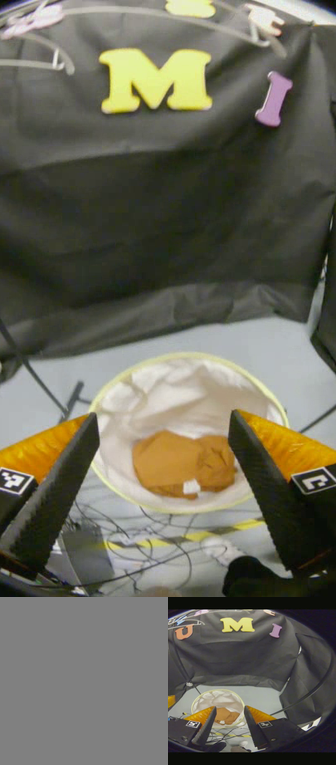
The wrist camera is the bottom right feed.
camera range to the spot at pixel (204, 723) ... 6.5 centimeters
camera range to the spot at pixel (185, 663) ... 61.3 centimeters
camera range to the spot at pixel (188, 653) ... 55.4 centimeters
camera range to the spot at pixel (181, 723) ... 3.4 centimeters
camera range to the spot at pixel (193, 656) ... 63.9 centimeters
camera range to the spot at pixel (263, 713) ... 11.4 centimeters
